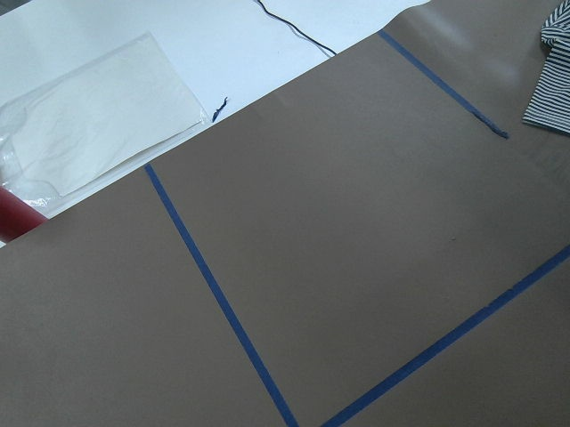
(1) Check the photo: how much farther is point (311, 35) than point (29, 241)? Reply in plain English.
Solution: Point (311, 35) is 25.3 cm farther back.
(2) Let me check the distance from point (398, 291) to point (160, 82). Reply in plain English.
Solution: Somewhere around 59.7 cm.
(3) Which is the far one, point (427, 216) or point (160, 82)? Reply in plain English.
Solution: point (160, 82)
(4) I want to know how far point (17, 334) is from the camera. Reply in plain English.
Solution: I'd say 49.0 cm.
